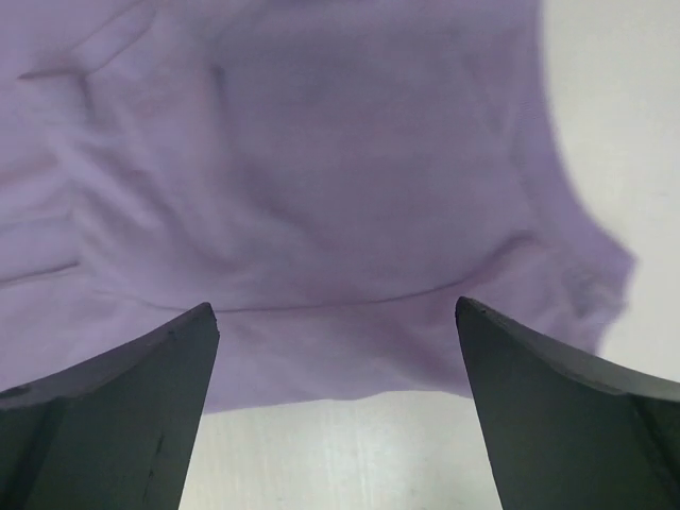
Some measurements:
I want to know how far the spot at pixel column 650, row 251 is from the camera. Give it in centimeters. 19.8 cm
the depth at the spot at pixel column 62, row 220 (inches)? 8.9 in
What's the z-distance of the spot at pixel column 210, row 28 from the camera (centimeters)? 19.1 cm
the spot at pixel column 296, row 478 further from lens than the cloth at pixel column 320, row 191 Yes
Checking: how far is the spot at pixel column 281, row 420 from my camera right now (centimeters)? 24.4 cm
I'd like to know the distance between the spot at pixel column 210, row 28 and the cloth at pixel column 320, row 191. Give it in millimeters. 90 mm
